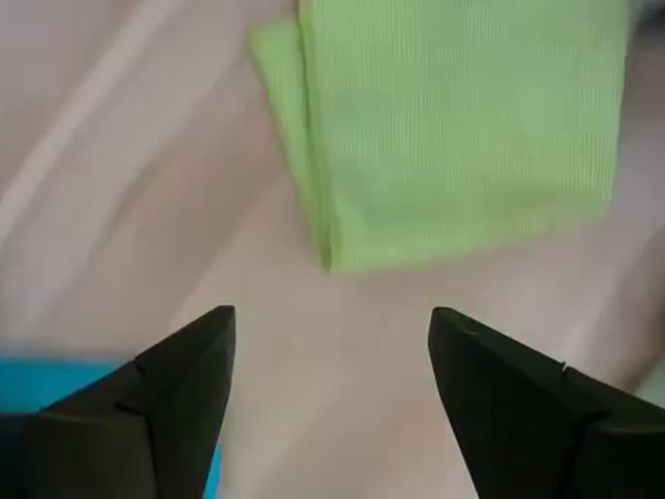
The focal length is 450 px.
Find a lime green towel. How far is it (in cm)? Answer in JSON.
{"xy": [446, 97], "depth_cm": 22.6}
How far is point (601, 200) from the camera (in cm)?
24.4
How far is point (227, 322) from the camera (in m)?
0.097
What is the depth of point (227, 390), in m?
0.100
